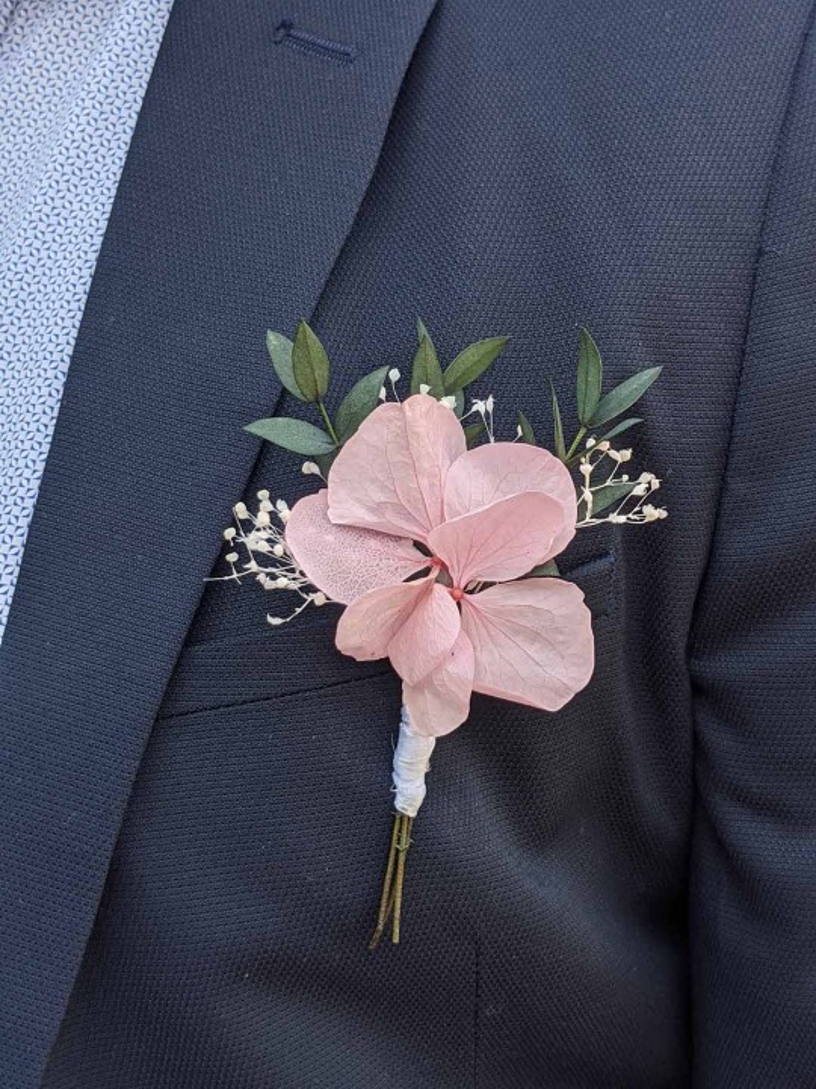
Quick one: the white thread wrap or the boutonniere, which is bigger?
the boutonniere
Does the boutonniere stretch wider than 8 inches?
no
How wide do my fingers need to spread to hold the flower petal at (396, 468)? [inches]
1.2 inches
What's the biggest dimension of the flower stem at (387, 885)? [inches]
1.3 inches
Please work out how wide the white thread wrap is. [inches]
0.3 inches
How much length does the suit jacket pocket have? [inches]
4.1 inches
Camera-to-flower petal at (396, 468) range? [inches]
14.5 inches
